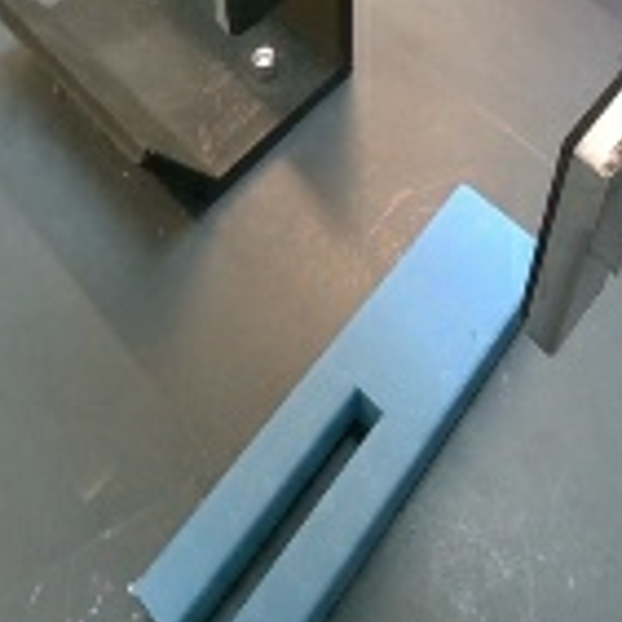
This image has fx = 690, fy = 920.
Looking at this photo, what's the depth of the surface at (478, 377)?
Its depth is about 0.219m.
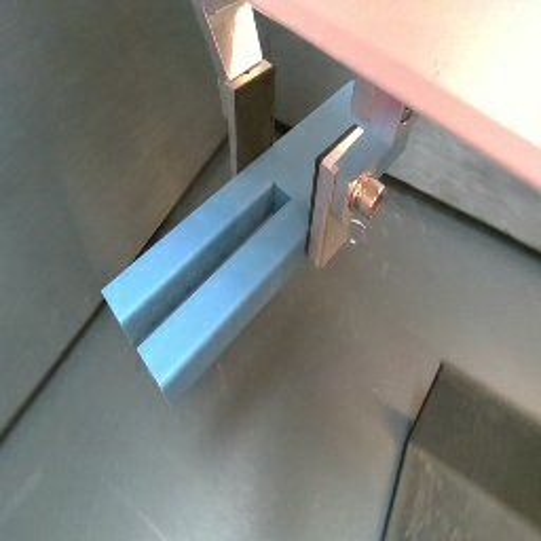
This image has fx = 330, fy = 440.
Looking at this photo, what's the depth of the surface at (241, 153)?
Its depth is about 0.159m.
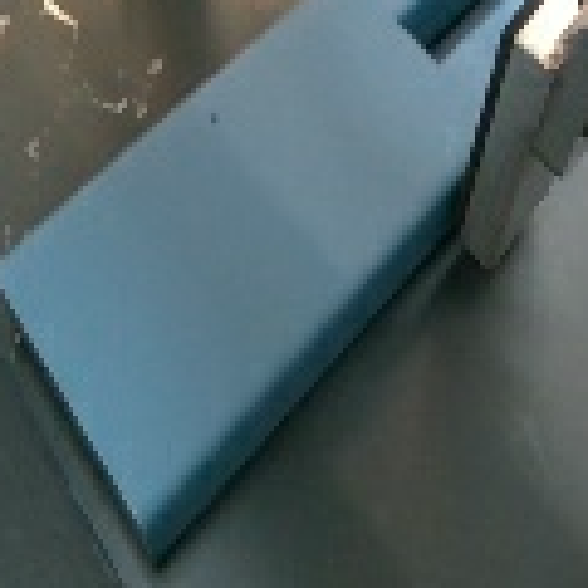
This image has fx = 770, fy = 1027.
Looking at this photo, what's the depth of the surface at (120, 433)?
Its depth is about 0.108m.
